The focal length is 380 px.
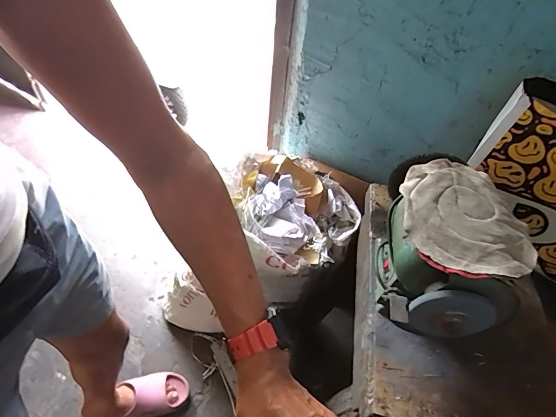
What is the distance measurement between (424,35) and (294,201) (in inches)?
17.35

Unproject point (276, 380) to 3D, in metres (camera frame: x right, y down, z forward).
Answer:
(-0.002, 0.154, 0.338)

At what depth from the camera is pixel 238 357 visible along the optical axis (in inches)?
13.50

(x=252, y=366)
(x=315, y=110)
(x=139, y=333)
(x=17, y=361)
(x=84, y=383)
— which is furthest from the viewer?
(x=139, y=333)

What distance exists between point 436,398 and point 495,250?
0.25 meters

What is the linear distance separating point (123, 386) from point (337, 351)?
2.303ft

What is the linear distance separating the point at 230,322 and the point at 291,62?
82.8 cm

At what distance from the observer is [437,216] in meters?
0.53

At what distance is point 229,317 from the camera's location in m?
0.35

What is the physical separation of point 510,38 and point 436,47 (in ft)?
0.44

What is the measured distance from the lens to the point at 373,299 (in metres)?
0.68

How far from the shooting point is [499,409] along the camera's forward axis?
575 millimetres

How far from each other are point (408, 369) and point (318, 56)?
2.321 feet

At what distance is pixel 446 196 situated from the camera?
0.54m

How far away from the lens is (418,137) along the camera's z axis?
35.04 inches

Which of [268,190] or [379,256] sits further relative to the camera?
[268,190]

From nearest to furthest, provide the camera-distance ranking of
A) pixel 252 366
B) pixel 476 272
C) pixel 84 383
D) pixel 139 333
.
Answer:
pixel 252 366
pixel 476 272
pixel 84 383
pixel 139 333

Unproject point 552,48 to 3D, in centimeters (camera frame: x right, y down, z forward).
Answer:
(47.2, -27.4, 65.5)

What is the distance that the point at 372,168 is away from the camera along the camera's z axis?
40.53 inches

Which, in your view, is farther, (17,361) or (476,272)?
(17,361)

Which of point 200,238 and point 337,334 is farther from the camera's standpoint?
point 337,334

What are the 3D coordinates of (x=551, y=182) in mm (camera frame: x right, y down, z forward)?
(456, -43, 632)

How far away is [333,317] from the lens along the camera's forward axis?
134.5 cm
